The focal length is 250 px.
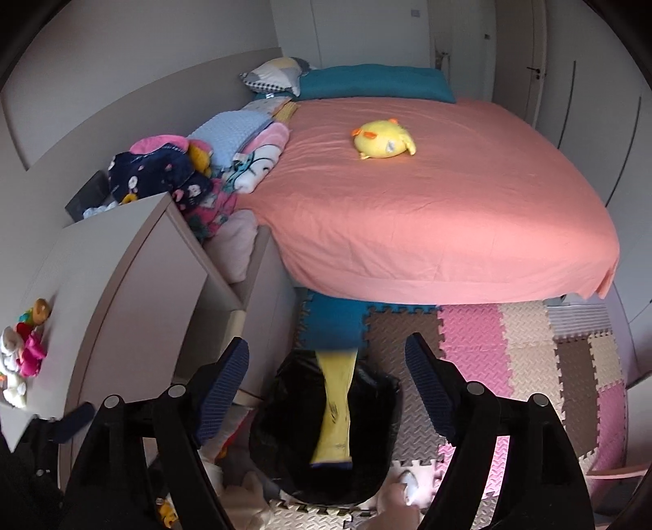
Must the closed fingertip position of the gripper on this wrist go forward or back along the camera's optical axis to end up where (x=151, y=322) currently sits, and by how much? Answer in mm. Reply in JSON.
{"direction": "forward", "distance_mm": 147}

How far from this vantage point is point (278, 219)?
69.6cm

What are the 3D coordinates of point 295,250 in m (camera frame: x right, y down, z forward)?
(-0.093, -0.075, 0.753)

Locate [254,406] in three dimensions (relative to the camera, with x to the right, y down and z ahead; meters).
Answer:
(-0.191, 0.352, 0.584)

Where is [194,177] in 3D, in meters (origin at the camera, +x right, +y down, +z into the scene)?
(-0.334, -0.246, 0.535)

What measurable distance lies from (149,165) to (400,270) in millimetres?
778

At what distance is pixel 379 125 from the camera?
0.741m

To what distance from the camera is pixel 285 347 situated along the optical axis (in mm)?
823

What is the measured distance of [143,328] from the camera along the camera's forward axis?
0.259 m

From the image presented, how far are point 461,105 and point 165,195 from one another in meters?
1.798

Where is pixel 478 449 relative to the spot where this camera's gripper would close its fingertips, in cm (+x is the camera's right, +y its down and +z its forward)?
(4.0, 1.0, -8.4)

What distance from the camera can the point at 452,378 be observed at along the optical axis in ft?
0.255

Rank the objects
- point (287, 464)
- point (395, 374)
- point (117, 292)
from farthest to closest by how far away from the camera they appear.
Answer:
1. point (395, 374)
2. point (287, 464)
3. point (117, 292)

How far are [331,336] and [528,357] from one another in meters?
0.819

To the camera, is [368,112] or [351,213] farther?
[368,112]

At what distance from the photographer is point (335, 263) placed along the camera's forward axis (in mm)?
777

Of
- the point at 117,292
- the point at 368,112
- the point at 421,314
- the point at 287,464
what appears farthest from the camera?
the point at 368,112

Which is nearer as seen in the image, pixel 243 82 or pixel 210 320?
pixel 210 320

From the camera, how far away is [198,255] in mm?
385

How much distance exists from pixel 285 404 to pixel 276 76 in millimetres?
1777

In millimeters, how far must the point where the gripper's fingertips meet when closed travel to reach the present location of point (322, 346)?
813

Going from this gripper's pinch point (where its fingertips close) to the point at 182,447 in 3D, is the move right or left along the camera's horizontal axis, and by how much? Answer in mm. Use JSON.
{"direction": "left", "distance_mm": 40}

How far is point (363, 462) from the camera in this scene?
0.554 metres

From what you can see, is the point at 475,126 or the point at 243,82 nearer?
the point at 475,126

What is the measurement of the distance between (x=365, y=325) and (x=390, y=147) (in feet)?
2.122

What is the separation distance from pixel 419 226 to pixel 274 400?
0.612 metres

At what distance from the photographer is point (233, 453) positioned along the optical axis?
27.08 inches
